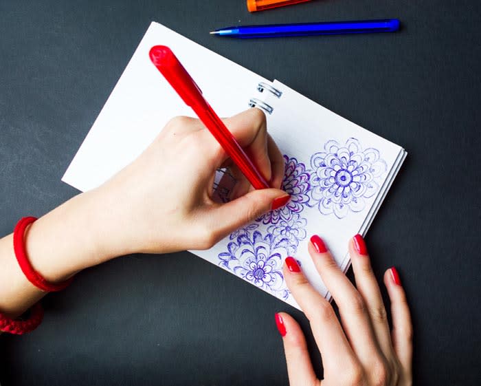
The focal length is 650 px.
- I wonder which is bigger, the blue pen seen at x=309, y=28 or the spiral notebook.
- The spiral notebook
- Does the red pen seen at x=204, y=111 stretch wider than 0.02m?
- Nope
- what depth is the blue pen seen at x=309, y=28 at
Report lengths in m.
- 0.497m
- Tell me the width of the blue pen seen at x=309, y=28 in the real world. Report lengths in m.
- 0.008m
- How far does the camera sit from the red braided bracelet seen at x=26, y=262, in m?
- 0.460m
- For this image, determine the depth of the red pen seen at x=204, y=111. Report lengths in m.
- 0.376m
